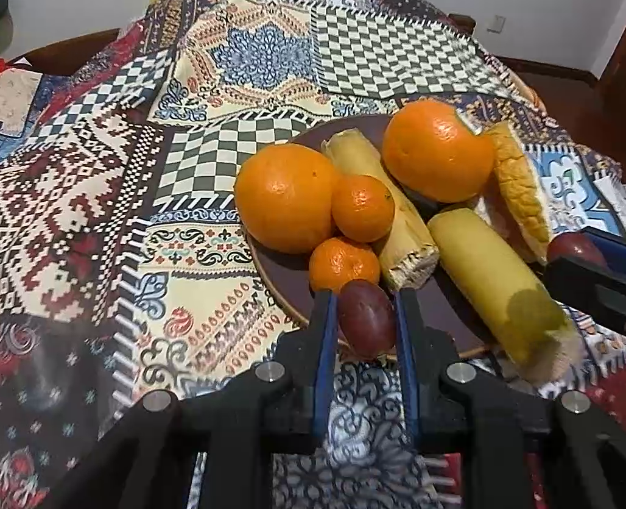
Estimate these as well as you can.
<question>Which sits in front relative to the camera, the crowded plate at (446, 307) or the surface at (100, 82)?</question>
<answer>the crowded plate at (446, 307)</answer>
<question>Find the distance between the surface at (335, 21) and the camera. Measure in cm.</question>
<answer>about 42.5 centimeters</answer>
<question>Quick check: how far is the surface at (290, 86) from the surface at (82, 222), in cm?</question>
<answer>about 22.4 centimeters</answer>
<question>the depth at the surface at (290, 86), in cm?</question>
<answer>about 32.7 centimeters</answer>
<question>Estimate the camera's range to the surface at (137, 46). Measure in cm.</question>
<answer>about 40.7 centimeters</answer>
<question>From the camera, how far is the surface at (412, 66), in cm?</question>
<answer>about 40.8 centimeters</answer>
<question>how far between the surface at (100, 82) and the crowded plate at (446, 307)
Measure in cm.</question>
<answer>about 42.7 centimeters</answer>
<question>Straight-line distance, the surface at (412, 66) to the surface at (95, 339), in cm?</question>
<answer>about 43.5 centimeters</answer>
